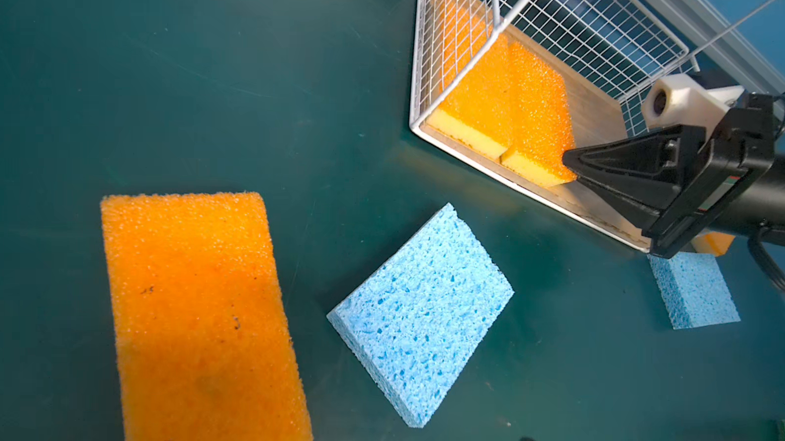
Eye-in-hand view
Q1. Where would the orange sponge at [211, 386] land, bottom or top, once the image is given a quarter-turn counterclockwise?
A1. bottom

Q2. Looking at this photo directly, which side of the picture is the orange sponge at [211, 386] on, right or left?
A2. left

